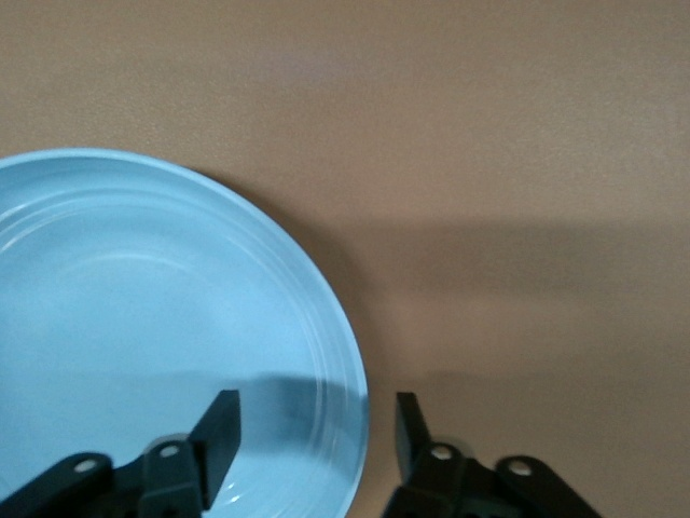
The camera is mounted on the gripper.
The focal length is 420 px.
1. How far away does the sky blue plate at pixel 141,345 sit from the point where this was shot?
171 millimetres
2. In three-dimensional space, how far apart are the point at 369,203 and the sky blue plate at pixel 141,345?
110 millimetres
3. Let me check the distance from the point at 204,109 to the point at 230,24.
33 millimetres
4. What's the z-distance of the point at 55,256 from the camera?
165 millimetres
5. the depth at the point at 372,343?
175 millimetres
